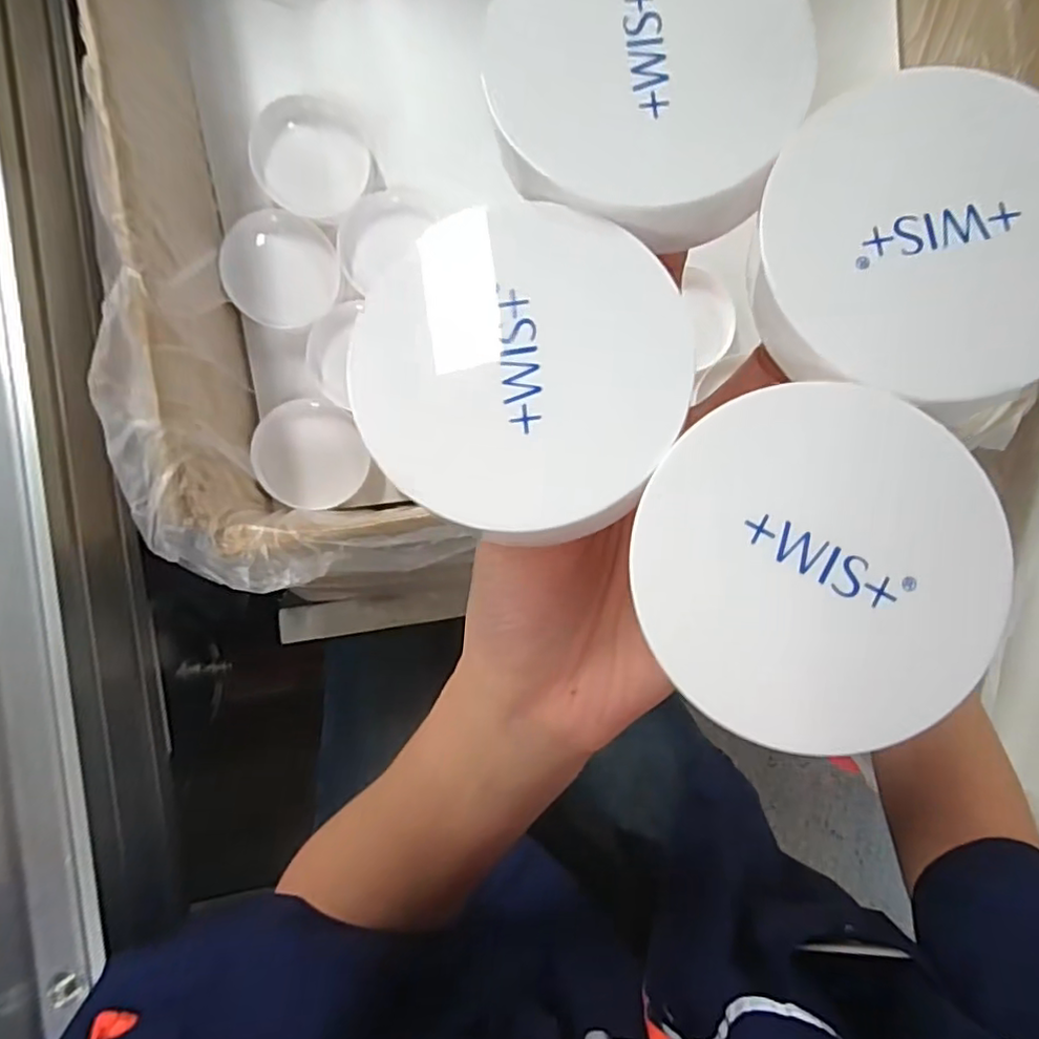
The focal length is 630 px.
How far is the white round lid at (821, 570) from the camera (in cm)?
13.1
